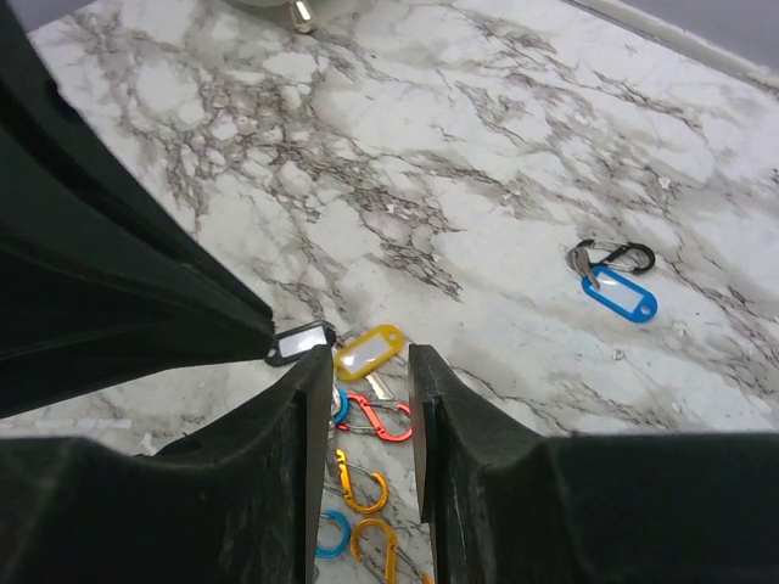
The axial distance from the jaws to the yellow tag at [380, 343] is 8.8 centimetres.
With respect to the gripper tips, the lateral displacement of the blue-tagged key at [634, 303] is 16.3 centimetres to the right.
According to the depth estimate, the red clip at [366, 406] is 28.1 centimetres from the camera.
